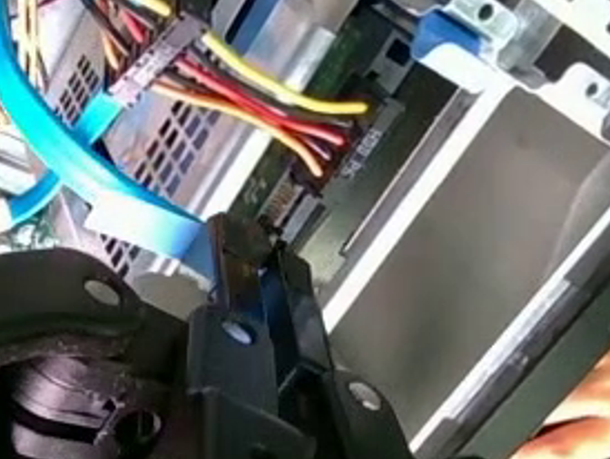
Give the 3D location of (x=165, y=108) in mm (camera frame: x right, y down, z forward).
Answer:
(-36, -31, 229)

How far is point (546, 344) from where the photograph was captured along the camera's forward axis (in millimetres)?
220

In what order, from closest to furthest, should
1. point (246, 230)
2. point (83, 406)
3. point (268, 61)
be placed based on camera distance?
point (83, 406) < point (246, 230) < point (268, 61)

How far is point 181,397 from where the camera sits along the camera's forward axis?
0.10 metres

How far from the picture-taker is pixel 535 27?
7.68 inches

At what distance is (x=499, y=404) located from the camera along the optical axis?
225 millimetres

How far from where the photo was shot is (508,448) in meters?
0.23

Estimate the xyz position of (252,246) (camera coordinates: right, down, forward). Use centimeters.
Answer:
(-0.9, 0.3, 15.4)

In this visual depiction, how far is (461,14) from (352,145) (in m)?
0.03

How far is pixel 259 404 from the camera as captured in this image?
0.11 meters

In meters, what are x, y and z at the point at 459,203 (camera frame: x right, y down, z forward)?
(0.046, -0.007, 0.278)

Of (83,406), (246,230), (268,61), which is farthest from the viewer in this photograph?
(268,61)

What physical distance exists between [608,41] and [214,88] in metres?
0.08

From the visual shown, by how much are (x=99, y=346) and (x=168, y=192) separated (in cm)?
11.1

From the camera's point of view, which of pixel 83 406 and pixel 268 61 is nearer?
pixel 83 406

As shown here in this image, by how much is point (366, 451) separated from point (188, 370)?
0.085 ft

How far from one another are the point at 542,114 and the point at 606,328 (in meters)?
0.07

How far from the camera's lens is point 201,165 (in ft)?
0.67

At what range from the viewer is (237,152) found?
0.19m

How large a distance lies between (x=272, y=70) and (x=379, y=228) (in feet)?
0.14

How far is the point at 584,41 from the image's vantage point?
19.6cm
